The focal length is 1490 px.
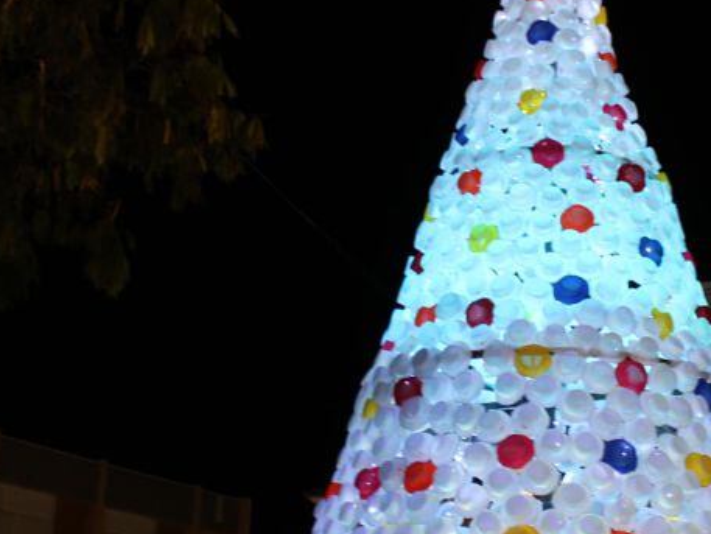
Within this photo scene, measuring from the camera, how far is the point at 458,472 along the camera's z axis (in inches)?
334

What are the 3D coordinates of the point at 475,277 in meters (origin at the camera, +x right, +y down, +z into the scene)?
(0.73, 0.07, 9.04)

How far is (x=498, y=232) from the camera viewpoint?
9.07 meters

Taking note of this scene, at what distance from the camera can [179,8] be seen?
801cm

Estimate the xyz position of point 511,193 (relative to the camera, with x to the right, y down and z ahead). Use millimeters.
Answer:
(954, -448, 9129)

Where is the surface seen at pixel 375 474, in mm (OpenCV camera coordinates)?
(121, 1232, 8870)

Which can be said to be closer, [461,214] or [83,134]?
[83,134]

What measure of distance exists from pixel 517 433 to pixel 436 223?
1.64 meters

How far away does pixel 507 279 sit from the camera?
8947mm

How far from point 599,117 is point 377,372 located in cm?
213

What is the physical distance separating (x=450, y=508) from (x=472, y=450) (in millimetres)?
367

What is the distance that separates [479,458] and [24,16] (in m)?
3.44

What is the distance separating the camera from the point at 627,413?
850cm

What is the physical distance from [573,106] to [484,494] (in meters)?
2.60

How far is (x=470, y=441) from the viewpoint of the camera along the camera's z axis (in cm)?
860

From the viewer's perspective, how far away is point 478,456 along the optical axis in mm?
8514

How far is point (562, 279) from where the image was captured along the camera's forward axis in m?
8.83

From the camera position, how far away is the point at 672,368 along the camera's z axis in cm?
881

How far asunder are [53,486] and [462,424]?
2721 cm
